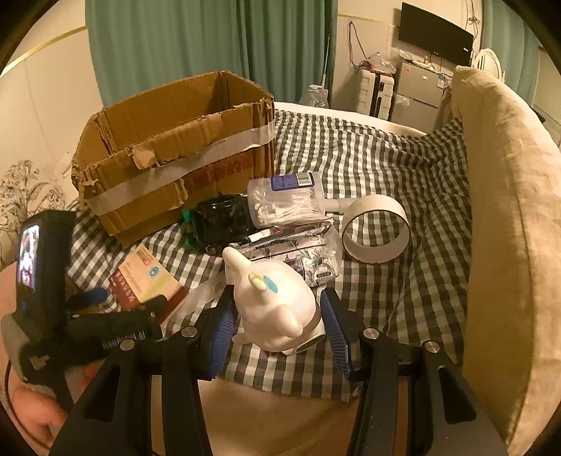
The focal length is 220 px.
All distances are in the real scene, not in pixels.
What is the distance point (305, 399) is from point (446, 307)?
15.1 centimetres

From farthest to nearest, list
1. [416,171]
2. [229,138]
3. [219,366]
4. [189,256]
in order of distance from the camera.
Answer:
[416,171] → [189,256] → [229,138] → [219,366]

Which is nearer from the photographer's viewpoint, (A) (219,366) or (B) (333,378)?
(A) (219,366)

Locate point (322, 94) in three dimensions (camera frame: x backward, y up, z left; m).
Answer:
(-1.378, 1.086, -0.326)

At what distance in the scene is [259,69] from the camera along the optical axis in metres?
1.694

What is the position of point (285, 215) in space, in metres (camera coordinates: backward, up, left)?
(-0.234, 0.022, -0.006)

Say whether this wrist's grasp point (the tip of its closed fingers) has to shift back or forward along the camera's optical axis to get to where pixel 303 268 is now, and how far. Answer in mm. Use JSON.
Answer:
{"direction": "forward", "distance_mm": 74}

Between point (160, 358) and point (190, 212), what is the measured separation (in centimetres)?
20.8

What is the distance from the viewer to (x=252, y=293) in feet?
0.315

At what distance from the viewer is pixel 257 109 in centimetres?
22.2

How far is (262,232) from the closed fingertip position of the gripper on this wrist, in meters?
0.101

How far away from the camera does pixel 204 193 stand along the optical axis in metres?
0.281

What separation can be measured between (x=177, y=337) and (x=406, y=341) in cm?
16.9

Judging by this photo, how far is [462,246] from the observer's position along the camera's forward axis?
182 millimetres

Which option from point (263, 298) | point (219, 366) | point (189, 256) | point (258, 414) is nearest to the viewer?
point (219, 366)

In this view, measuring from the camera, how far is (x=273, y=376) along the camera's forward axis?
0.572ft

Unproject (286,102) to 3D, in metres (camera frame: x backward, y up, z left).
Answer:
(-1.940, 1.388, -0.067)

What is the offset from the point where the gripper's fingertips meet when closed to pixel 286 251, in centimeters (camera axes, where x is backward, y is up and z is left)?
(-7.9, 2.2, -0.5)

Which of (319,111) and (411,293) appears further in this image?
(319,111)

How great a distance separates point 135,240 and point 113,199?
0.096 meters

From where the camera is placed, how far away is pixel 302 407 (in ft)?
0.497

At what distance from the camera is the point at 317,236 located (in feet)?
0.704

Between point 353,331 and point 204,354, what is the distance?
56 mm

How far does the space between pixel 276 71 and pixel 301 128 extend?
6.210 ft

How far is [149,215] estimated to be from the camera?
24.1cm

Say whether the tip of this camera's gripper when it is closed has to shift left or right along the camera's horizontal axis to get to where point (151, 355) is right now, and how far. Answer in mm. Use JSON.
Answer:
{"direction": "left", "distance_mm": 48}
